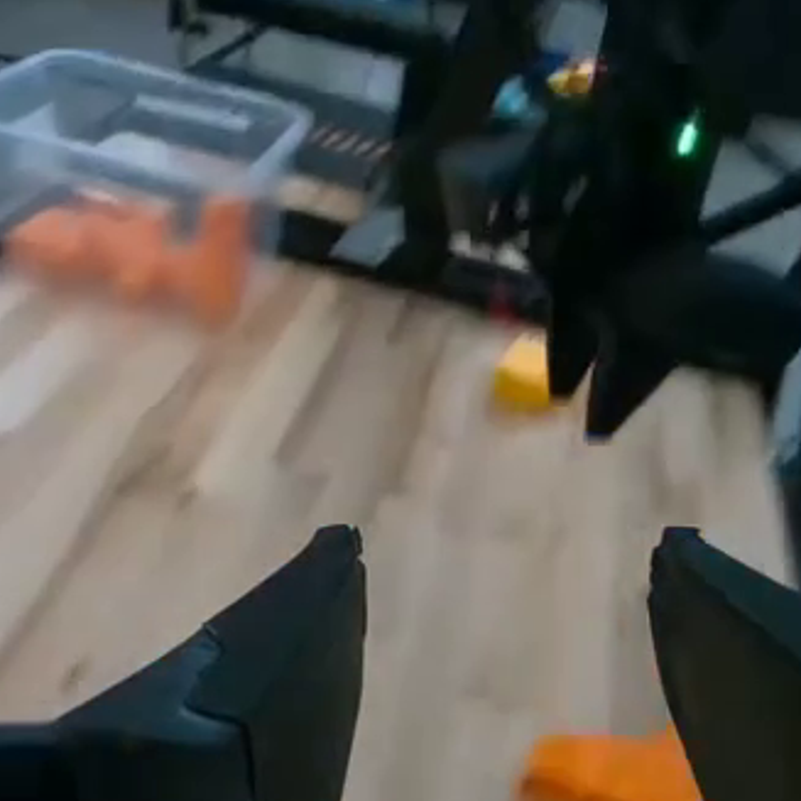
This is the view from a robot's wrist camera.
> Hey, is the orange block at (618, 780) within 30 in of your fingertips right now? Return a boolean.
True
